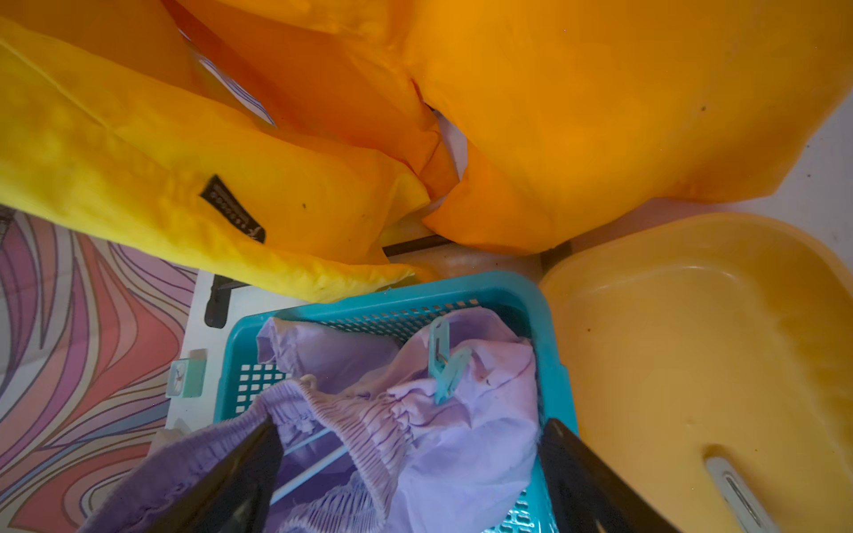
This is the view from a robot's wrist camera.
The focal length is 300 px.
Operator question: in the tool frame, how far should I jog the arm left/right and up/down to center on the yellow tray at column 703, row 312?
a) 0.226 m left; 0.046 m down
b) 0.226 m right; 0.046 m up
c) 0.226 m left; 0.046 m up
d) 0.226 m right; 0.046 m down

d

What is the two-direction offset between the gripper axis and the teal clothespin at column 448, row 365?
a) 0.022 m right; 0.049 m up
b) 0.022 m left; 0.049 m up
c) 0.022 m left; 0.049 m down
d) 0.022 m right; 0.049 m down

d

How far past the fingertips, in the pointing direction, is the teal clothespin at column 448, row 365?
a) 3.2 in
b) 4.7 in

a

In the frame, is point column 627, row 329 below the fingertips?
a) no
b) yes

a

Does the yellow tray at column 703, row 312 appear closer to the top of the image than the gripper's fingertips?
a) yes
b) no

a

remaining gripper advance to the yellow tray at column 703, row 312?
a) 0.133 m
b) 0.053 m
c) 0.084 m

a

